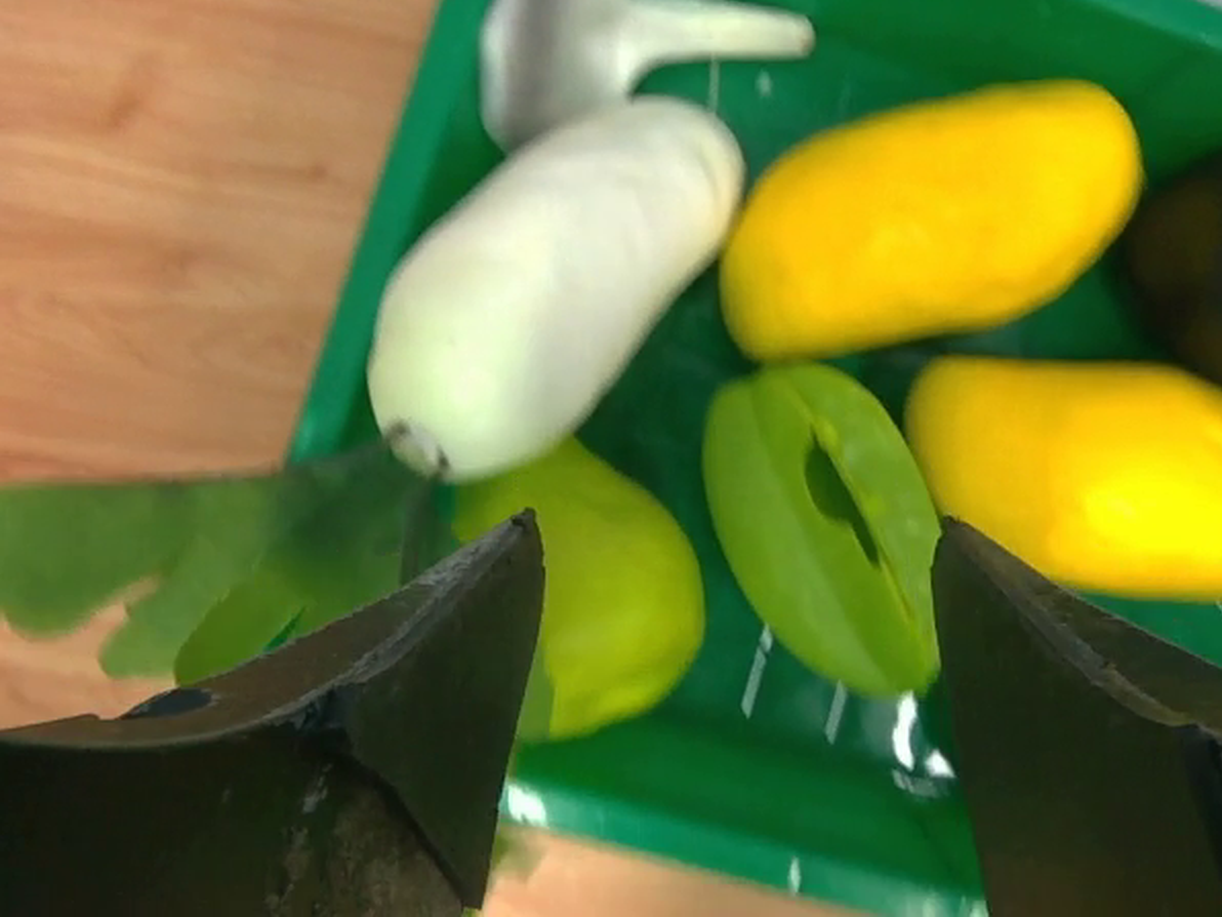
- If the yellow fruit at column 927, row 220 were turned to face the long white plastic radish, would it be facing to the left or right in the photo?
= left
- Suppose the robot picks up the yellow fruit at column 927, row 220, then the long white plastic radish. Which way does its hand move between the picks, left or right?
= left
